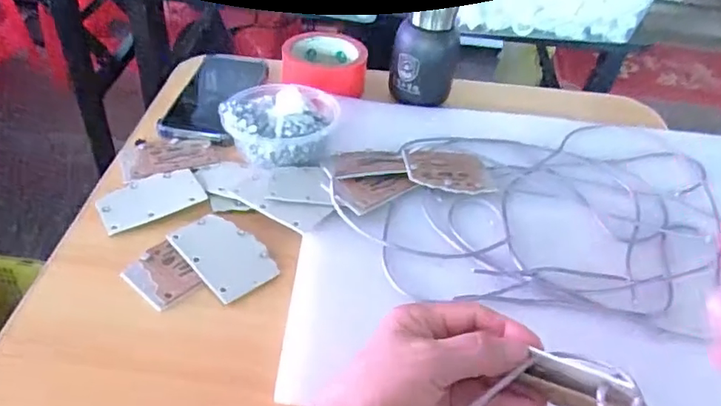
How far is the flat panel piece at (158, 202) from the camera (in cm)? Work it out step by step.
Edge pixels: (99, 217), (198, 181)
Real size ≈ 9.1 cm
Apparent size = √((198 - 99)² + (217 - 181)²) = 105 px
Focal length ≈ 550 px
Depth = focal length × real size / apparent size = 550 × 9.1 / 105 = 47.7 cm
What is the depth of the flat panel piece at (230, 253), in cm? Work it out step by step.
Edge pixels: (195, 221), (255, 289)
Real size ≈ 7.2 cm
Apparent size = √((255 - 195)² + (289 - 221)²) = 91 px
Depth = focal length × real size / apparent size = 550 × 7.2 / 91 = 43.5 cm
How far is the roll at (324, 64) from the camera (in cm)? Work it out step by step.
Edge pixels: (281, 64), (366, 64)
Real size ≈ 10.1 cm
Apparent size = 366 - 281 = 85 px
Depth = focal length × real size / apparent size = 550 × 10.1 / 85 = 65.4 cm
